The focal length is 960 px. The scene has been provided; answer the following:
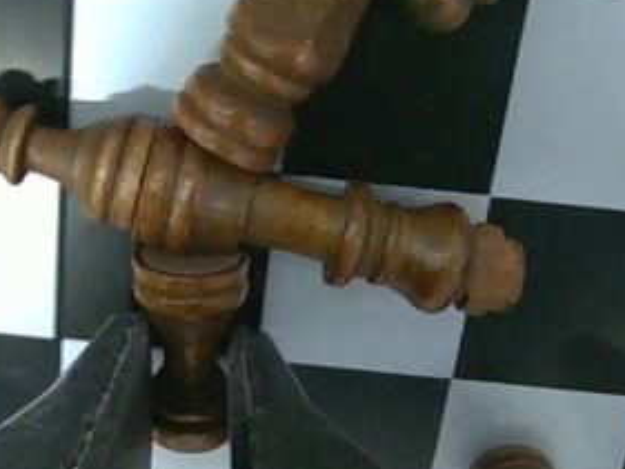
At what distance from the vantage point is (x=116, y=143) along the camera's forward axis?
0.12 metres

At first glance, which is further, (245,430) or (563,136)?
(563,136)

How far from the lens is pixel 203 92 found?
0.406 ft

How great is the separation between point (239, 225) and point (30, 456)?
0.160 ft

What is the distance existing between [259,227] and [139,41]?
0.03 m

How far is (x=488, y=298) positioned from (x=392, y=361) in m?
0.03

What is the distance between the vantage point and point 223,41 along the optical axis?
0.12 meters

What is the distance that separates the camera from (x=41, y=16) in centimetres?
13.3

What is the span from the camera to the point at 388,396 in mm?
158

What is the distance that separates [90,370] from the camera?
117 mm

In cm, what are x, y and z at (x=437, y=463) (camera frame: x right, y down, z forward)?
(2.1, 3.9, 16.4)

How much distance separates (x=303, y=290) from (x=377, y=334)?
0.046ft

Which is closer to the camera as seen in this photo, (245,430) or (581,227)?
(245,430)

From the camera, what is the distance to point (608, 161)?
0.476ft

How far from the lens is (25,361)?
15.3cm

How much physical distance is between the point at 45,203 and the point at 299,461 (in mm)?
72

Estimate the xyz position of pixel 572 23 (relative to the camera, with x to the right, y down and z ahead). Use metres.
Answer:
(0.036, -0.030, 0.137)

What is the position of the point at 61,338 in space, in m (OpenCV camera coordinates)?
(-0.041, 0.017, 0.152)

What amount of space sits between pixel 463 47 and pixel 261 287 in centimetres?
4.7

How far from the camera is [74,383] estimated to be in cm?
11.1

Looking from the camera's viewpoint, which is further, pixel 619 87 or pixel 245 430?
pixel 619 87
